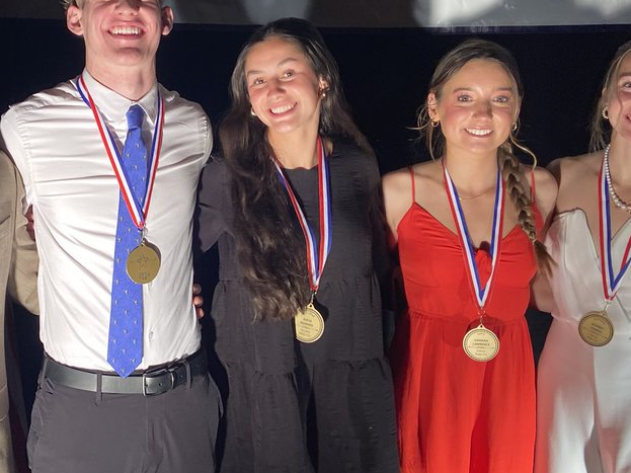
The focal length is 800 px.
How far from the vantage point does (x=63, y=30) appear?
3333 millimetres

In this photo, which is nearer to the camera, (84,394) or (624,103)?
(84,394)

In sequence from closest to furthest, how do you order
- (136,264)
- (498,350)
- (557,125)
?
1. (136,264)
2. (498,350)
3. (557,125)

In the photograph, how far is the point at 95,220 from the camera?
7.66 ft

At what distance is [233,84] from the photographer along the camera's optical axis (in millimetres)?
2741

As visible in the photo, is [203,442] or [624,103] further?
[624,103]

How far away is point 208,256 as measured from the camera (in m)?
3.56

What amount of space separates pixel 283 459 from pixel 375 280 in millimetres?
655

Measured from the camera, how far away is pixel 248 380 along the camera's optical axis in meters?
2.57

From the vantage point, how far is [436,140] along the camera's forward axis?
3.65m

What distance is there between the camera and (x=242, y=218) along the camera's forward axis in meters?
2.52

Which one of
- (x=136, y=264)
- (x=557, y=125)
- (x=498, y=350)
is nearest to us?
(x=136, y=264)

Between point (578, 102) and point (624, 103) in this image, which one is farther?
point (578, 102)

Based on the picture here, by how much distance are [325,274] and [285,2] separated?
1.43 metres

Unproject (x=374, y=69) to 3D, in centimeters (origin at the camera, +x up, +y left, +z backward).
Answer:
(77, -26, -375)

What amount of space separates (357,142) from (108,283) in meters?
1.03

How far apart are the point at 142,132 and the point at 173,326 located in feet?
2.03

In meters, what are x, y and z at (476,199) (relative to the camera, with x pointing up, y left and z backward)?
(0.13, -0.55, -2.89)

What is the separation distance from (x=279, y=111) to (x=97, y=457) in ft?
3.92

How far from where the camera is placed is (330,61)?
271 cm

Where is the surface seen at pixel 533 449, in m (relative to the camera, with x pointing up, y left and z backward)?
(-0.72, -0.73, -2.84)

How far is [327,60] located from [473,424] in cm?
131

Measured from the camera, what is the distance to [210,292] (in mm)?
3564
